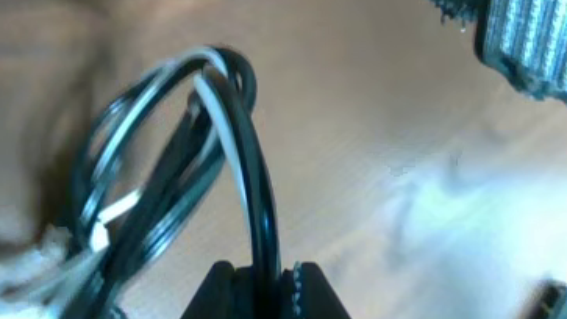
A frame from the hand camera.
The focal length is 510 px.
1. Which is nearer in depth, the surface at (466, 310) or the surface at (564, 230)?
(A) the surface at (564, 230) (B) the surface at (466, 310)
B
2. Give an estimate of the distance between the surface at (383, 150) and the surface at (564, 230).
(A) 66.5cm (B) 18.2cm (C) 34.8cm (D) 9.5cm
C
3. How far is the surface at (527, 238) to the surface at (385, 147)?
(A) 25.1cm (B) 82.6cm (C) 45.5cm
A
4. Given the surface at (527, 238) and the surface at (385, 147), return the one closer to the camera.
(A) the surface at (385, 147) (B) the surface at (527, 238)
A
